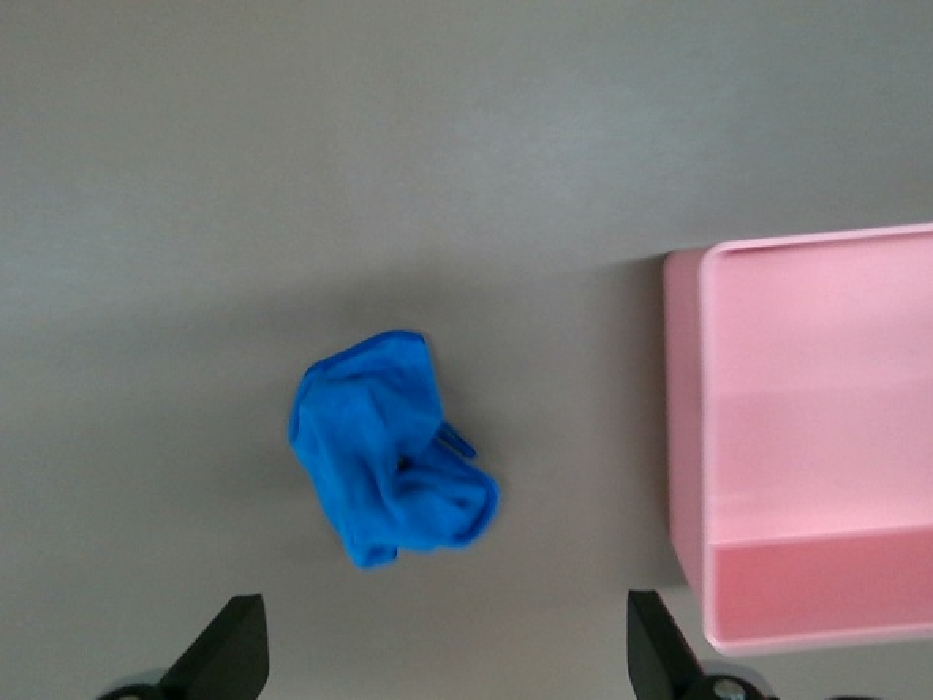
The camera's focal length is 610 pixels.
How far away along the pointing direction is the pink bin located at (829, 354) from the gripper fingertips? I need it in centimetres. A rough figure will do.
Around 26 centimetres.
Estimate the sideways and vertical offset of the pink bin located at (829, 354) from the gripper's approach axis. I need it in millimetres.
247 millimetres right, 49 millimetres up.
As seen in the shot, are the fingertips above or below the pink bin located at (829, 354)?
Below.
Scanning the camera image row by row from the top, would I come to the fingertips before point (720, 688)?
Yes.
